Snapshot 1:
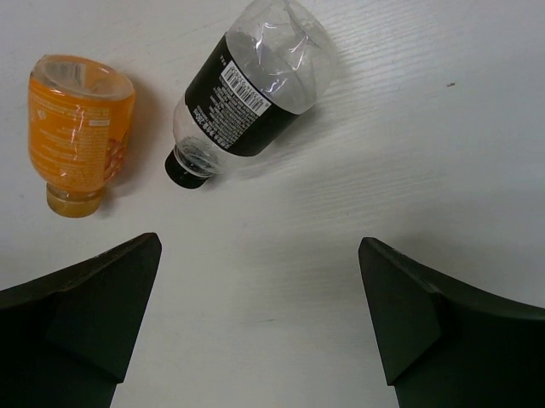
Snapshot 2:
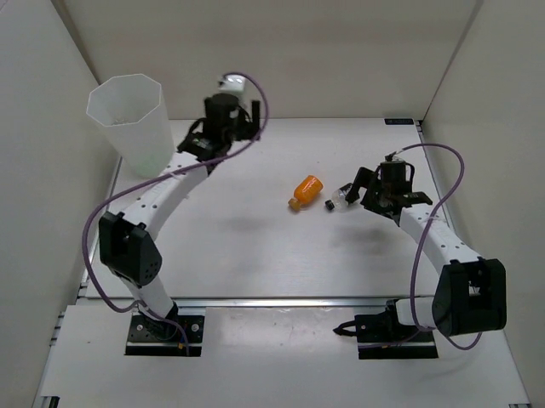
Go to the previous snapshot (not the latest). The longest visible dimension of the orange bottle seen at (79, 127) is 12.4 centimetres.
